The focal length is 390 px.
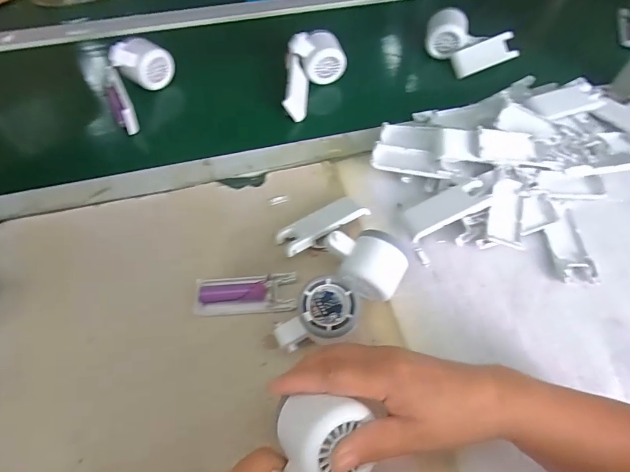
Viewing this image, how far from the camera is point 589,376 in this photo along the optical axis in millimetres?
373

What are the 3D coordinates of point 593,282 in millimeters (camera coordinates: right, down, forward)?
(295, 50, 410)

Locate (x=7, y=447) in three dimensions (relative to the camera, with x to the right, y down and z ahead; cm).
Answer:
(-26.7, 18.3, 33.6)

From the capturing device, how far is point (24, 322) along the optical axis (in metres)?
0.389

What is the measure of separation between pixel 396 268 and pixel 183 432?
0.816 ft

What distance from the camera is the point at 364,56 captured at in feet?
1.976

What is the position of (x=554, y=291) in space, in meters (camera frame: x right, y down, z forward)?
(0.254, 0.059, 0.411)

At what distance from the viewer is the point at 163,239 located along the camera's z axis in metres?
0.432

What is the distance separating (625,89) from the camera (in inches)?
22.04

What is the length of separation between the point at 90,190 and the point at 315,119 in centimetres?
33.4

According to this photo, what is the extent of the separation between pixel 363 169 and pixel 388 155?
0.114 ft

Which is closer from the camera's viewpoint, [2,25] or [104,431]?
[104,431]

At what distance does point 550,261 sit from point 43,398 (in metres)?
0.531

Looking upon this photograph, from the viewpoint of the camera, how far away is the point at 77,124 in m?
0.886

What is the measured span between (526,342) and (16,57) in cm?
100.3

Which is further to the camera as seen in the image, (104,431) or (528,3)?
(528,3)

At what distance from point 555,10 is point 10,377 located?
1322 mm

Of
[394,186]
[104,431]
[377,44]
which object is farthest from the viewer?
[377,44]

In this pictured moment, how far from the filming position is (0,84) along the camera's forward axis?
0.773 meters

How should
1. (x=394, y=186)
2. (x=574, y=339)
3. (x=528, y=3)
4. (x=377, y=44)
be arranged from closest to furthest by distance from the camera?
(x=574, y=339) → (x=394, y=186) → (x=377, y=44) → (x=528, y=3)

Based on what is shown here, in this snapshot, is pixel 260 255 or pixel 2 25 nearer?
pixel 260 255

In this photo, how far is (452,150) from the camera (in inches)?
18.38

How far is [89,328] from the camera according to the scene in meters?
0.392
